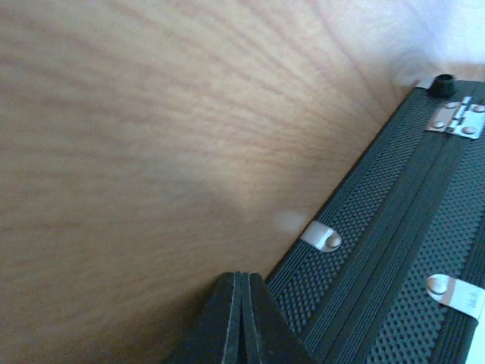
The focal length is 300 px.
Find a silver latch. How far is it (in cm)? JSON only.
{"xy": [319, 235], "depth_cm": 12.8}
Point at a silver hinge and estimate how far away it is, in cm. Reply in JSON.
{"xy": [462, 119], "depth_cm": 15.5}
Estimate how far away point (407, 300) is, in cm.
10.3
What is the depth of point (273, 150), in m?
0.093
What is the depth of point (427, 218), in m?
0.122
